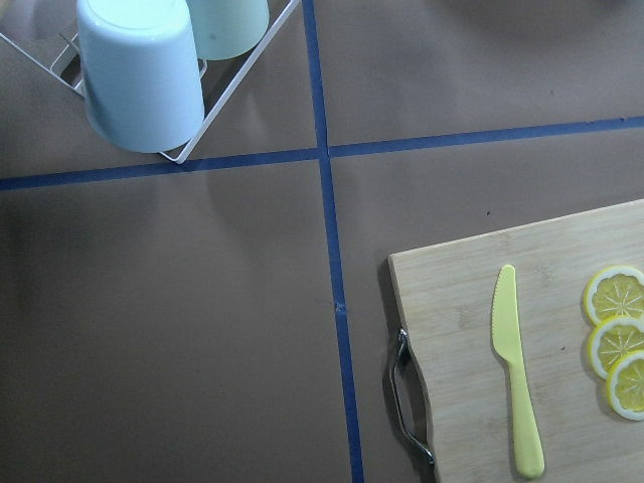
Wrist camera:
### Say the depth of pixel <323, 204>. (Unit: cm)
~40.1 cm.

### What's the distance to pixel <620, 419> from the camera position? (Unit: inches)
~15.2 in.

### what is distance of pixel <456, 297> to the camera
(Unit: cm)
~38.7 cm.

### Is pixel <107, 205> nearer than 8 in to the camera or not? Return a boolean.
False

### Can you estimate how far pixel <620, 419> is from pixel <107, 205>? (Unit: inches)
~18.3 in.

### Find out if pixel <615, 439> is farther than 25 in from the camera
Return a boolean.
False

